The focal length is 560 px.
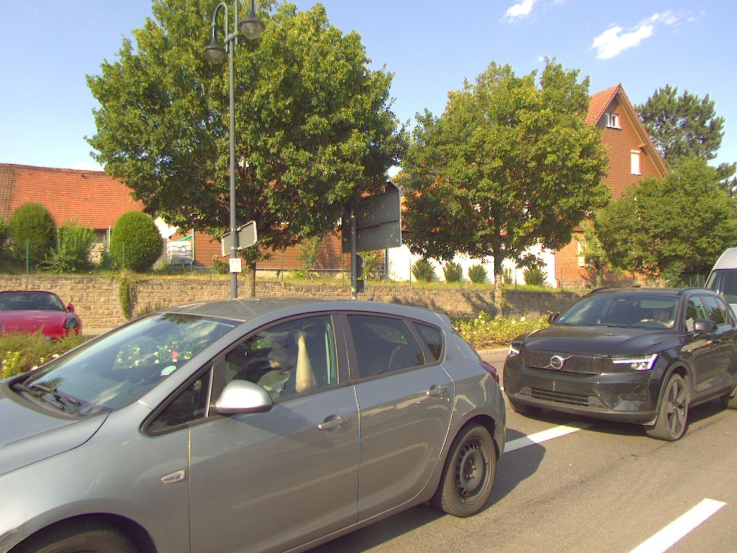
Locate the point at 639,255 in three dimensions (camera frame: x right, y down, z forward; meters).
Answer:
(11.56, -0.84, 25.73)

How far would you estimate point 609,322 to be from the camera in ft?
23.5

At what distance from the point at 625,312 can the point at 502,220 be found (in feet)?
34.4

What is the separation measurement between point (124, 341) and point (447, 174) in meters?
15.1

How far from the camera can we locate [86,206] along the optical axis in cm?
3725

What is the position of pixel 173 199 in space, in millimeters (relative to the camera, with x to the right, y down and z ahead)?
(-5214, -1976, 14682)

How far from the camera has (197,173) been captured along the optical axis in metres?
12.4

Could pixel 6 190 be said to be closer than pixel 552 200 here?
No

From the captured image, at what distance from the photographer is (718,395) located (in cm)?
732

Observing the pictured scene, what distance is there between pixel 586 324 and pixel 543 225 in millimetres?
13674

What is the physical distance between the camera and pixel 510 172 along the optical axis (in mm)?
19507

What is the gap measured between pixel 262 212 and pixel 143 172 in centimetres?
343

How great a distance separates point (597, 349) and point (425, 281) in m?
23.3

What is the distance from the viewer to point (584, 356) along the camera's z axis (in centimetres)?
627

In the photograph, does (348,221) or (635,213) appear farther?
(635,213)

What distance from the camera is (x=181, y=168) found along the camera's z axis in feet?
39.6

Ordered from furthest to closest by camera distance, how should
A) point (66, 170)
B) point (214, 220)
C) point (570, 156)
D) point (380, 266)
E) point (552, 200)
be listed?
point (66, 170) > point (380, 266) > point (552, 200) > point (570, 156) > point (214, 220)

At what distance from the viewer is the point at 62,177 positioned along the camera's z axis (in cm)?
3966

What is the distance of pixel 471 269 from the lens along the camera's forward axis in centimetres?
3270

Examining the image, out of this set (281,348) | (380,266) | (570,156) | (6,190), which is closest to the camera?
(281,348)

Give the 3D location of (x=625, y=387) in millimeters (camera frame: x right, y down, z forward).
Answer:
(2591, 1089, 6025)

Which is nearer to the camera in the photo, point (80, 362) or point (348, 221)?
point (80, 362)

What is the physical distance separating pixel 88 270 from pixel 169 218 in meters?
10.2
